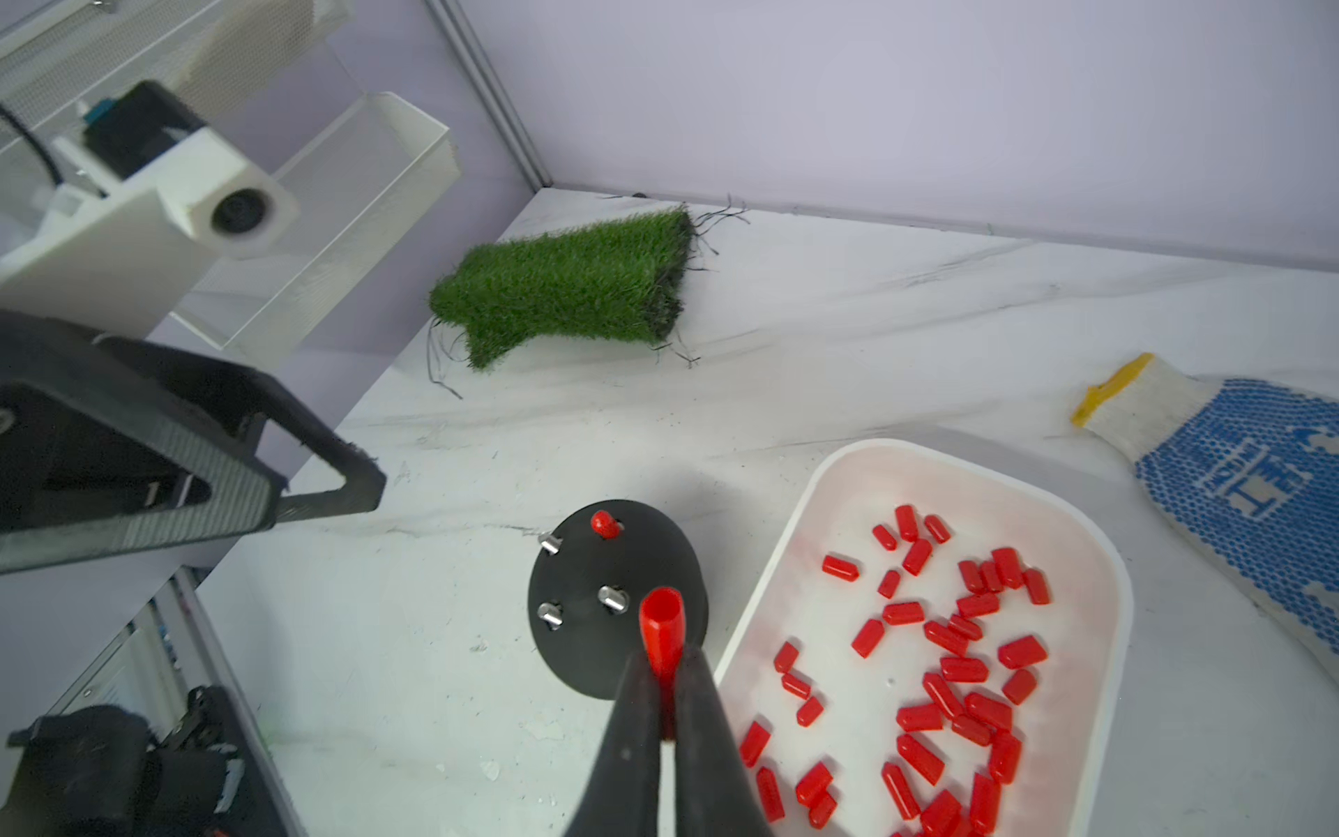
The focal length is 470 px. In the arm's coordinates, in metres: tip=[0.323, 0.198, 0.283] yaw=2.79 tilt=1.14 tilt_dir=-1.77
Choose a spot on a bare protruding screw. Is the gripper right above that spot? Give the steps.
Bare protruding screw: at (611, 597)
Spot straight below the gripper: (793, 754)
Gap right in the picture ~ -0.080 m
Gap up in the picture ~ 0.063 m
Picture right, in the arm's axes = (cos(yaw), sin(yaw)) = (cos(2.79), sin(2.79)) = (-0.939, 0.344)
Picture up, in the arm's axes = (-sin(yaw), cos(yaw)) = (-0.344, -0.939)
Move = gap right * picture right + gap up * picture up = -0.080 * (-0.939, 0.344) + 0.063 * (-0.344, -0.939) = (0.053, -0.087) m
Goal = tip + move = (0.323, 0.198) + (0.053, -0.087) = (0.376, 0.111) m
Length of the move = sqrt(0.053**2 + (-0.087)**2) = 0.102 m
Lined up (within 0.02 m)? 0.102 >= 0.02, so no
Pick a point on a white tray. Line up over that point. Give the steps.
White tray: at (811, 608)
Spot straight below the gripper: (793, 754)
Gap right in the picture ~ 0.025 m
Gap up in the picture ~ 0.079 m
Picture right, in the arm's axes = (cos(yaw), sin(yaw)) = (cos(2.79), sin(2.79)) = (-0.939, 0.344)
Picture up, in the arm's axes = (-sin(yaw), cos(yaw)) = (-0.344, -0.939)
Move = gap right * picture right + gap up * picture up = 0.025 * (-0.939, 0.344) + 0.079 * (-0.344, -0.939) = (-0.051, -0.066) m
Goal = tip + move = (0.323, 0.198) + (-0.051, -0.066) = (0.272, 0.132) m
Length of the move = sqrt((-0.051)**2 + (-0.066)**2) = 0.083 m
Lined up to begin with (within 0.02 m)? 0.083 >= 0.02, so no
